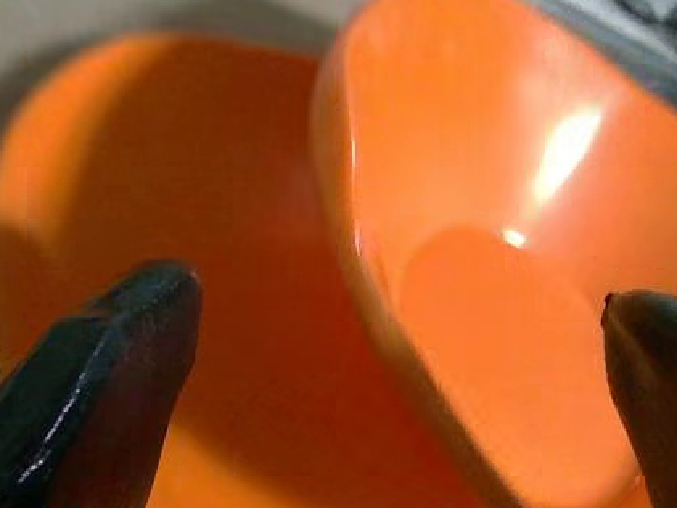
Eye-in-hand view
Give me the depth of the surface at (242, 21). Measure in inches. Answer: 9.2 inches
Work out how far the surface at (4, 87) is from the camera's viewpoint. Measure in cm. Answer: 16.0 centimetres
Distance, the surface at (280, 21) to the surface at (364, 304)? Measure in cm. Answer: 17.8 centimetres
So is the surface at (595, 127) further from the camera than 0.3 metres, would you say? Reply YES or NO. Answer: NO
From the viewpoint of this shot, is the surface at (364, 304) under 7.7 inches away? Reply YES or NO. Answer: YES
